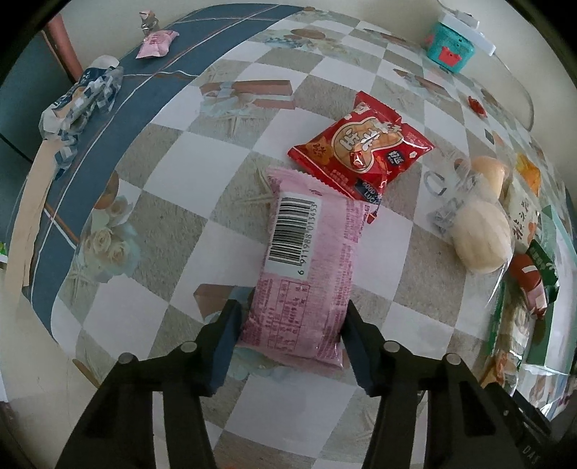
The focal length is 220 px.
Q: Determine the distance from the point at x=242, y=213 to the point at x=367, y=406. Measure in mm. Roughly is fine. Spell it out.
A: One hundred fifty-five millimetres
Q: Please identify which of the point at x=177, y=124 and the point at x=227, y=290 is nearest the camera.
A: The point at x=227, y=290
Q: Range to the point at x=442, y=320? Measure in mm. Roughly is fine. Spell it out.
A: One hundred thirty millimetres
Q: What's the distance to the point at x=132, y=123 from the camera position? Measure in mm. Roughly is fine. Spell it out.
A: One hundred fifty-nine millimetres
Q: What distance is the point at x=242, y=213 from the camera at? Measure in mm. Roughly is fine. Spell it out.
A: One hundred forty-one millimetres
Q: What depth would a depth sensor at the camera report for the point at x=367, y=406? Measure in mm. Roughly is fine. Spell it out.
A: One hundred twelve millimetres
